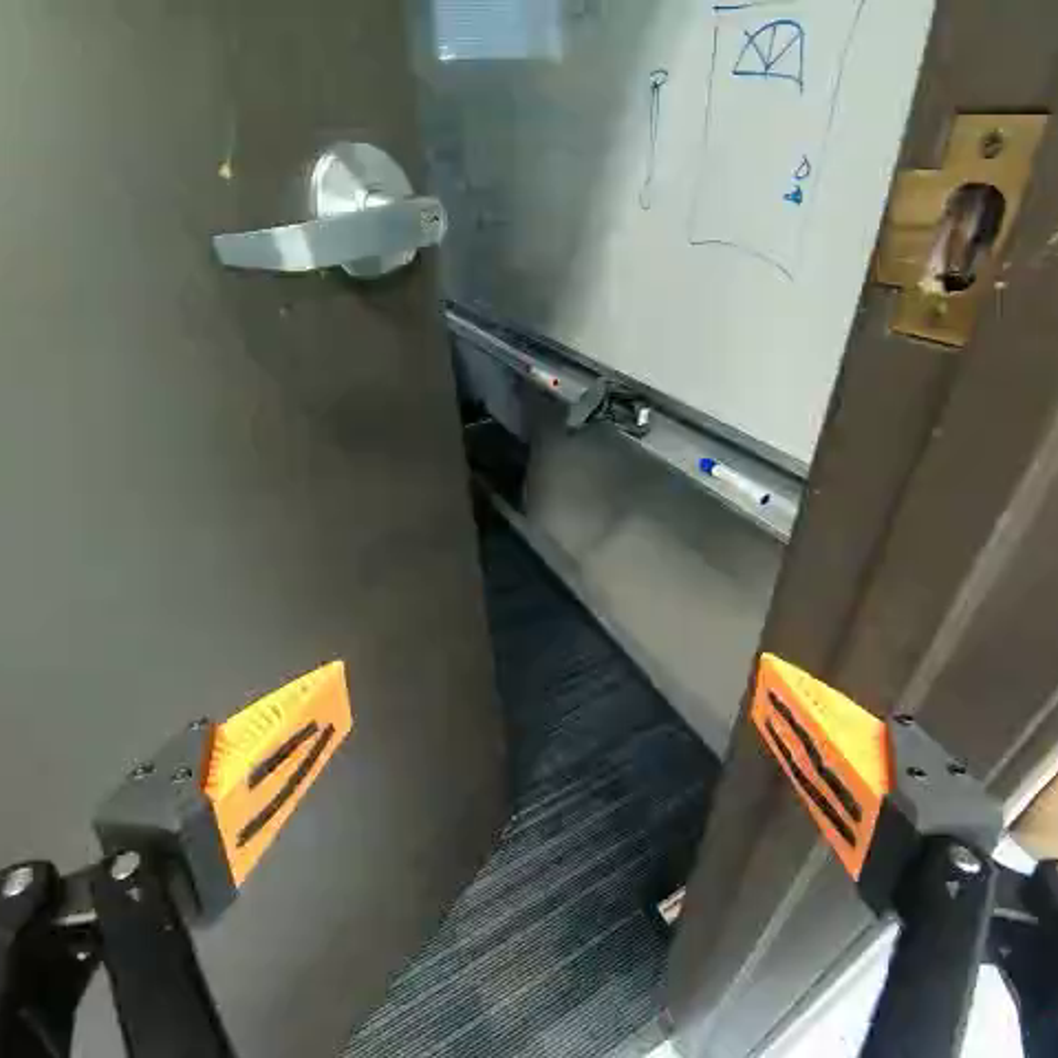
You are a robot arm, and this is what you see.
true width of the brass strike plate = 4.4 cm
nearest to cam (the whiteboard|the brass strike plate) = the brass strike plate
